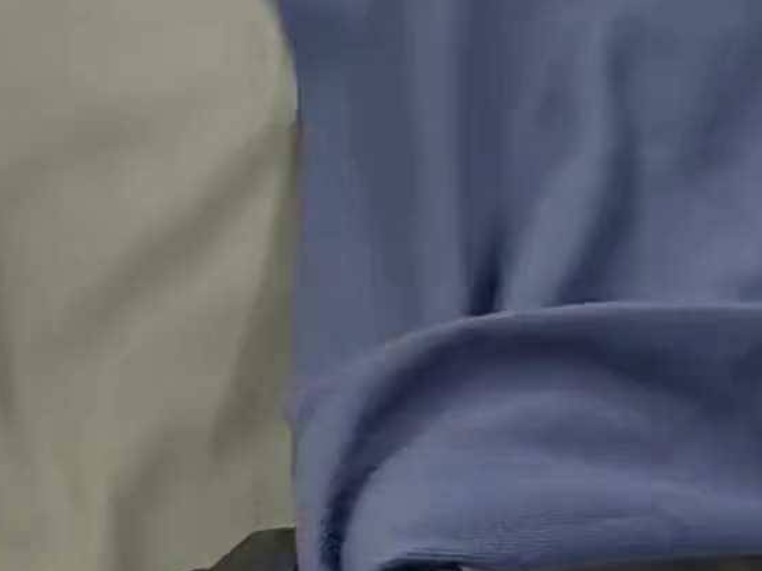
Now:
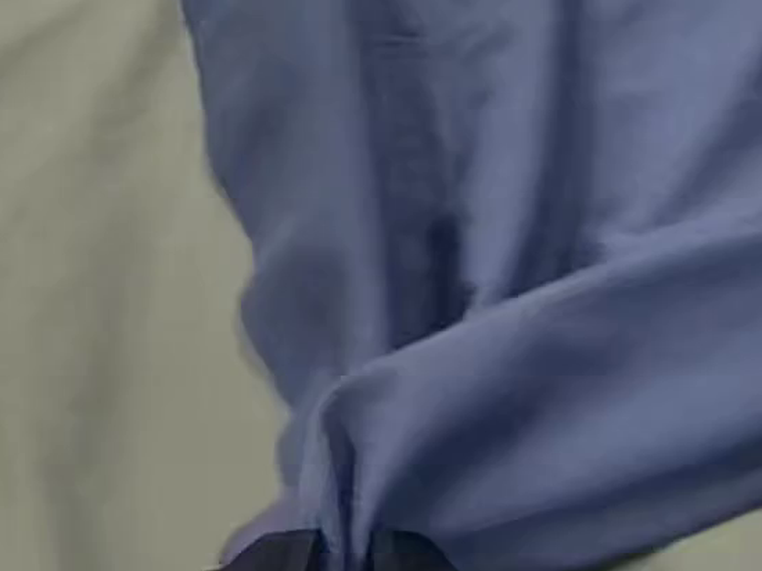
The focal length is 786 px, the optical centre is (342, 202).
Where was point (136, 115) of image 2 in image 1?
[218, 203]
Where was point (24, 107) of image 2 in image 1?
[117, 161]
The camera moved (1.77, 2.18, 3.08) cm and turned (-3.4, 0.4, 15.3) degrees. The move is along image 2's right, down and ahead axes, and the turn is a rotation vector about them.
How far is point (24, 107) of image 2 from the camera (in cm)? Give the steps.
Match in image 1: (117, 161)
Lens distortion: too large to triangulate
Depth by eye ≈ 23.8 cm
